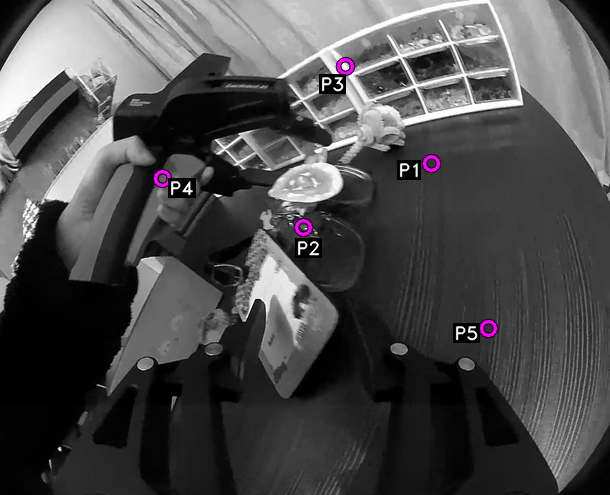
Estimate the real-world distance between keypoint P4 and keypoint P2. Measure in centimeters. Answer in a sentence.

The distance is about 10.8 cm.

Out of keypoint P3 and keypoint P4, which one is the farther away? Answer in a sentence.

I think keypoint P3.

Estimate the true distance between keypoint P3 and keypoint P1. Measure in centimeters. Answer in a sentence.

The distance is about 13.4 cm.

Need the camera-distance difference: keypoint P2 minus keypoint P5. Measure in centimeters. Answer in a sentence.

Keypoint P2 sits 8.7 cm further back.

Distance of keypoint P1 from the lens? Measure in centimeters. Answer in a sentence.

The camera is 16.8 cm from keypoint P1.

